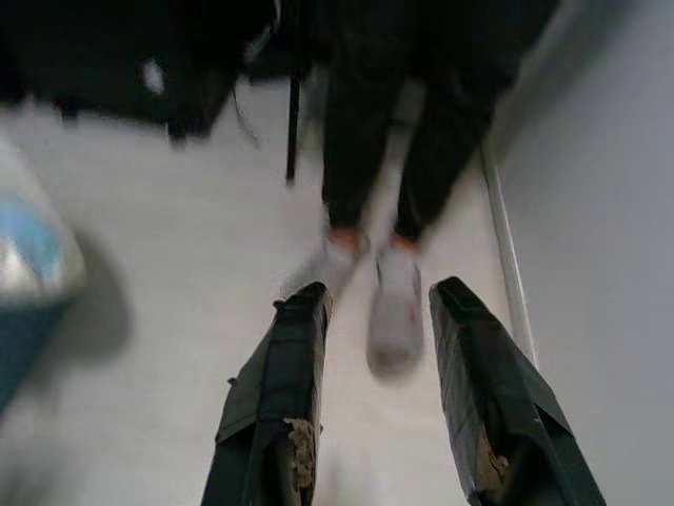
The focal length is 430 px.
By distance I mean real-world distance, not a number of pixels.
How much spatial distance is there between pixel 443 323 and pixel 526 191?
0.906 metres

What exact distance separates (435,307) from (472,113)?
23.51 inches

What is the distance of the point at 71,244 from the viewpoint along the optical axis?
1.872ft

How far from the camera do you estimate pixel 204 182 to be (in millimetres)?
1003

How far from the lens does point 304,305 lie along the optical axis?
90 millimetres

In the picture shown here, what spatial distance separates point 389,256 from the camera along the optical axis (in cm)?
86.4

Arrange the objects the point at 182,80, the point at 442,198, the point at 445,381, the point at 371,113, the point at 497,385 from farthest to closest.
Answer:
the point at 182,80
the point at 442,198
the point at 371,113
the point at 445,381
the point at 497,385

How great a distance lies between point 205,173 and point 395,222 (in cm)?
47.7

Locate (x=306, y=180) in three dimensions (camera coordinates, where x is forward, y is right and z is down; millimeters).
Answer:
(1040, -78, -160)

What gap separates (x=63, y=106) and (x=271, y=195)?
55.4 centimetres

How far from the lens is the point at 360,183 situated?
30.06 inches

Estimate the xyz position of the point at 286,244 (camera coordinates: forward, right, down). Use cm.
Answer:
(93.7, -11.4, -0.6)

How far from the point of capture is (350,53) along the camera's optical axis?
1.950 ft

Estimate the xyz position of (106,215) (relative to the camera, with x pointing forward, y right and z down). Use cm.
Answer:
(92.5, -50.5, -6.8)

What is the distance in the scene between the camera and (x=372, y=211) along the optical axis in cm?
102.3

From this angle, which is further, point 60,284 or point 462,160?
point 462,160

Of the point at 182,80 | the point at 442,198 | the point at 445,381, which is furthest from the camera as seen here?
the point at 182,80

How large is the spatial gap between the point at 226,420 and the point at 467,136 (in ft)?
2.209

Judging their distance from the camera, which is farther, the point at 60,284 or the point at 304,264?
the point at 304,264

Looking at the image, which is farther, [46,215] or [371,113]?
[371,113]

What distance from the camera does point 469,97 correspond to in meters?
0.615

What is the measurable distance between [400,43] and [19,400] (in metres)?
0.836

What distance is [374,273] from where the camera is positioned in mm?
917
